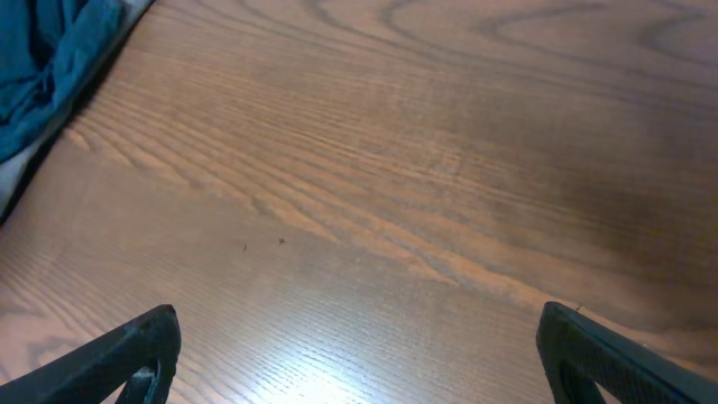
[request] For this image, determine the depth of the surface at x=52, y=377.
[reply] Around 0.062 m.
[request] Going by depth from the camera, is the surface at x=394, y=306 the nearer one relative to the surface at x=120, y=306? Return a boolean.
[reply] True
[request] If I drew a straight line from the surface at x=139, y=253 to the surface at x=52, y=377, how long would it be?
[reply] Around 0.360 m.
[request] I'm trying to tell which is farther from the camera, the surface at x=223, y=343 or the surface at x=114, y=64.
[reply] The surface at x=114, y=64.
[request] The surface at x=139, y=253 — depth?
[reply] Around 0.377 m.
